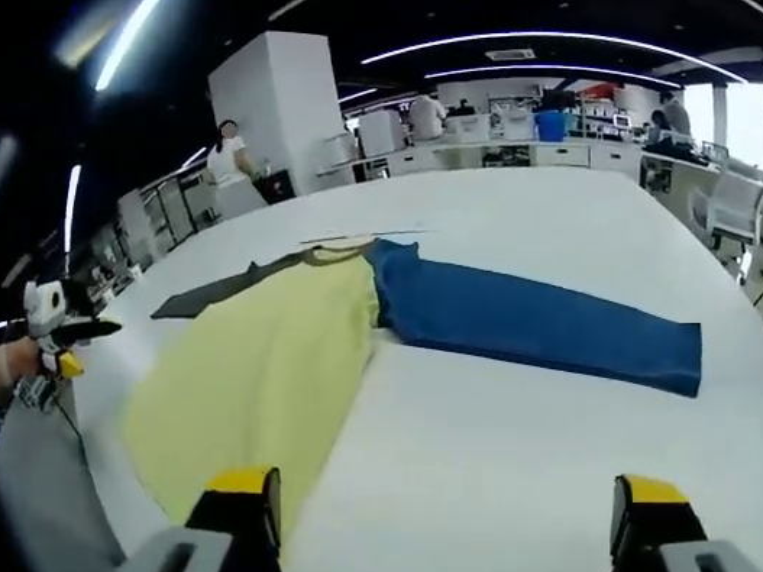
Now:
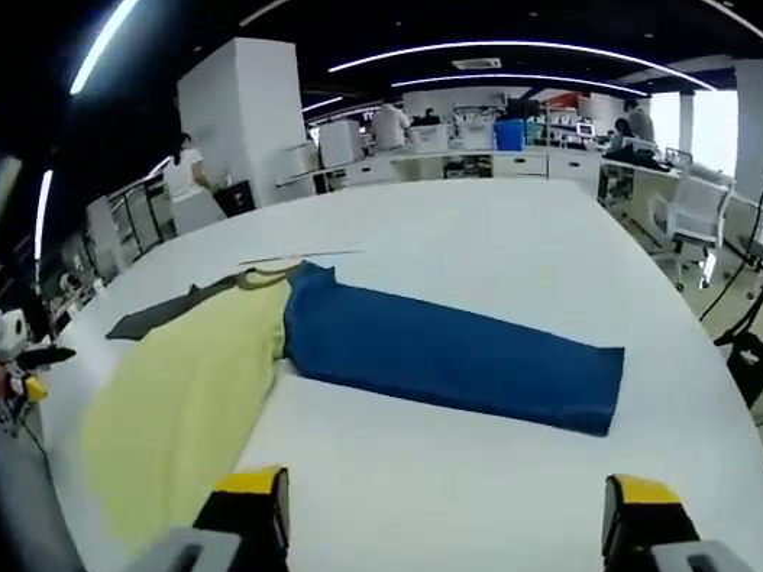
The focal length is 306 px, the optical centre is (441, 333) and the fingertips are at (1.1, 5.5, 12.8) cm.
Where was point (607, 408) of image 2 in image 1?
[694, 372]
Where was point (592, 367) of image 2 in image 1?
[676, 337]
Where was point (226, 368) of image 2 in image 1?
[310, 339]
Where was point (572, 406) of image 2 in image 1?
[663, 370]
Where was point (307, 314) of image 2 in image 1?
[399, 286]
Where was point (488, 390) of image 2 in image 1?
[588, 356]
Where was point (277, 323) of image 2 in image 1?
[369, 293]
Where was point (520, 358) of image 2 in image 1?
[614, 328]
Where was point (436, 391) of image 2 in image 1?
[542, 356]
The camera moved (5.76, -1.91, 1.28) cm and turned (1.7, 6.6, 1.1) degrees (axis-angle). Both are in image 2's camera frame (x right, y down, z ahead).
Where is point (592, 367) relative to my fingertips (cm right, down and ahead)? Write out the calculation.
In image 1: (676, 337)
Lens distortion: too large to triangulate
Estimated depth: about 21.6 cm
Right of the camera: about 11.8 cm
Down from the camera: about 2.6 cm
From the fingertips = (right, down, depth) - fingertips = (11.8, 2.6, 21.6) - (1.1, 5.5, 12.8) = (10.7, -2.9, 8.8) cm
Is that point where the fingertips would close? no
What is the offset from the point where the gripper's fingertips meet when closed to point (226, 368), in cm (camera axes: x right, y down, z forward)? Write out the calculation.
In image 1: (310, 339)
Lens distortion: too large to triangulate
Estimated depth: about 24.8 cm
Right of the camera: about -21.3 cm
Down from the camera: about 3.5 cm
From the fingertips = (right, down, depth) - fingertips = (-21.3, 3.5, 24.8) - (1.1, 5.5, 12.8) = (-22.4, -2.0, 12.0) cm
Is that point where the fingertips would close? no
